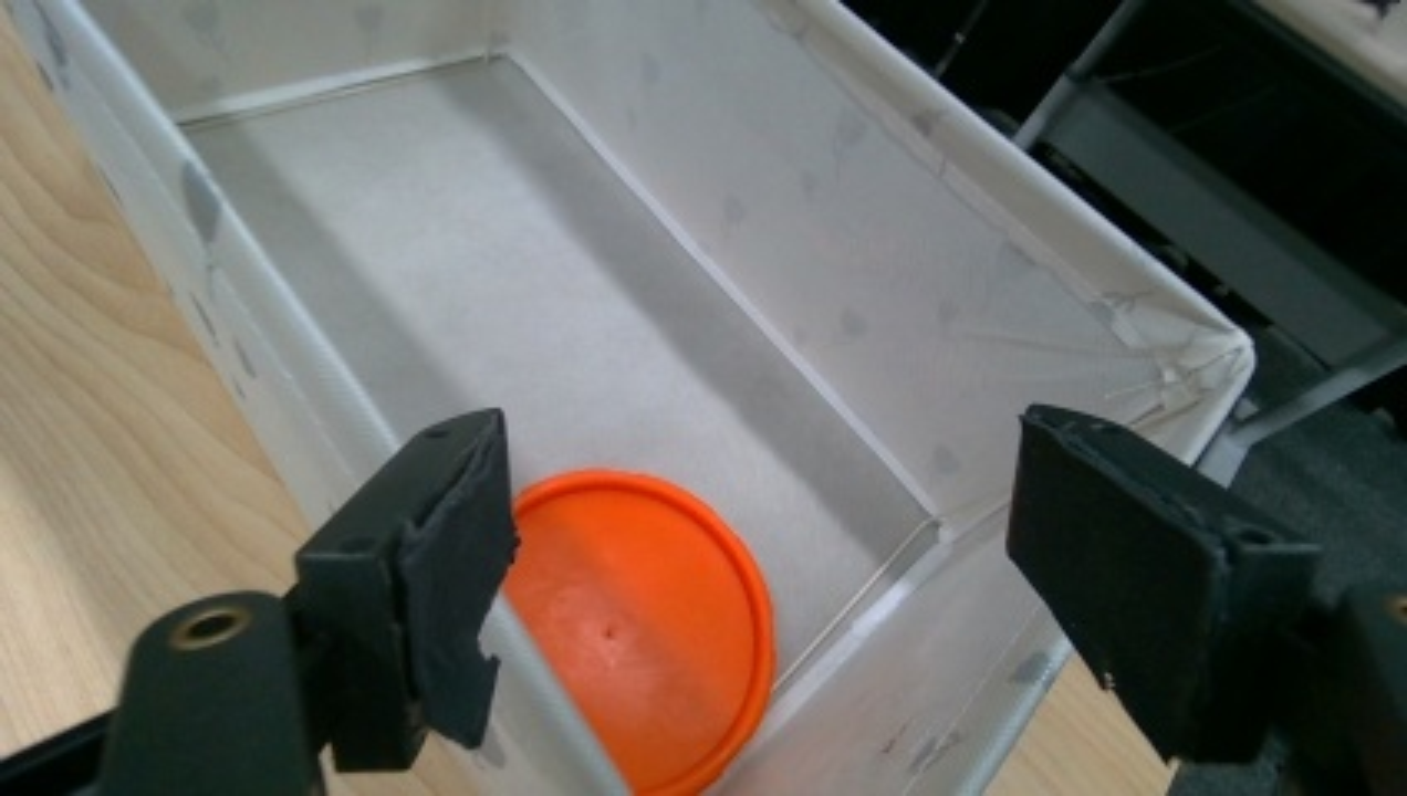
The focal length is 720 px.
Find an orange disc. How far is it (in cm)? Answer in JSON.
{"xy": [642, 618], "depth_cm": 33.5}
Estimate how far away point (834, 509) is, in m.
0.403
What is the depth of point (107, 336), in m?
0.339
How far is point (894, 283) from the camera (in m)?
0.378
